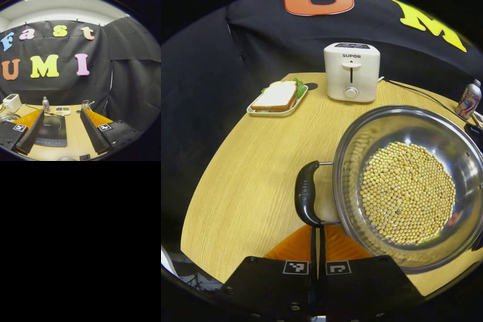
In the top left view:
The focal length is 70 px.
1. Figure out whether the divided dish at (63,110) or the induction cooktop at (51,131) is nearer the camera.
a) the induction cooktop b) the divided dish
a)
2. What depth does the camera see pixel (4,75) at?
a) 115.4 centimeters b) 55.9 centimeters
b)
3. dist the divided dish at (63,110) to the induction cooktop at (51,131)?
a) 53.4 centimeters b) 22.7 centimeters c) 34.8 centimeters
c)
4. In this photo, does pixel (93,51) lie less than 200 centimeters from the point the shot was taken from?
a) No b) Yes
b)
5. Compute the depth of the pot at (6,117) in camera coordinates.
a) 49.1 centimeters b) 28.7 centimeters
b)
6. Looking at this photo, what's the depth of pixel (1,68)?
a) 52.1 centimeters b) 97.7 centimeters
a)
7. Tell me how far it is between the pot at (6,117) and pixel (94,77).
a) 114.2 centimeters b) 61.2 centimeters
a)
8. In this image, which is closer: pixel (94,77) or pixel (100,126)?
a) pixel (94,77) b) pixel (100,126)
b)
